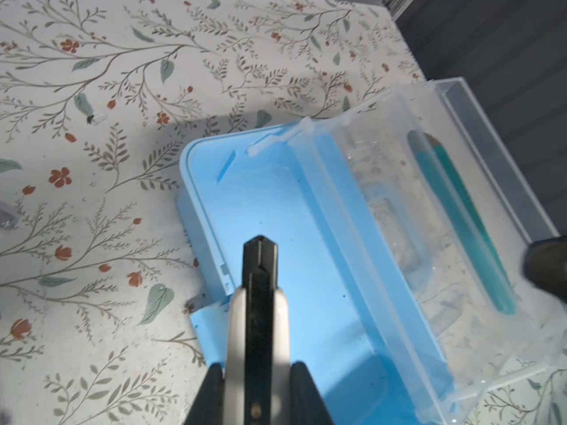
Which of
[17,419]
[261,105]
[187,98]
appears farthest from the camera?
[261,105]

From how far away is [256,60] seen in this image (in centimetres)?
38.4

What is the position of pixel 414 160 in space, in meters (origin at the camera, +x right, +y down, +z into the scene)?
(0.109, -0.041, 0.263)

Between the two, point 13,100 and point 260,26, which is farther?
point 260,26

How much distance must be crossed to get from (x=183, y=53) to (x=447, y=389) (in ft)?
1.31

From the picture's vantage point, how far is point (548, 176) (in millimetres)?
529

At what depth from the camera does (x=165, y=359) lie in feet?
0.73

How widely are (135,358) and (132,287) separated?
0.05 m

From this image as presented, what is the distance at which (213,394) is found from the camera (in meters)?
0.08

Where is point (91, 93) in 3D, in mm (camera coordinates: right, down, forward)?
(-182, -106, 264)

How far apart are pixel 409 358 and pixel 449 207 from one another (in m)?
0.12

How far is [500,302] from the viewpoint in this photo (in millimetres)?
257

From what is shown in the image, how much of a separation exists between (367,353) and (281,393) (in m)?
0.26

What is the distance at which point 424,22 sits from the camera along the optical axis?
0.62m

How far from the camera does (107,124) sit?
0.26 meters

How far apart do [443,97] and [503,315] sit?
0.21m

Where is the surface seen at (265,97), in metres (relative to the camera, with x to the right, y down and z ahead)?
(-0.025, -0.135, 0.369)

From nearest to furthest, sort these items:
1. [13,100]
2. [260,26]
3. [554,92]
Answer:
[13,100]
[260,26]
[554,92]

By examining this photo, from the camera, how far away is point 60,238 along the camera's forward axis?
21.4 centimetres

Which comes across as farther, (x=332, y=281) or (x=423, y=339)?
(x=332, y=281)

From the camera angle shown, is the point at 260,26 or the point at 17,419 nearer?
the point at 17,419

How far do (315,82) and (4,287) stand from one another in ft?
1.32

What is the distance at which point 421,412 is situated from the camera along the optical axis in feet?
0.73
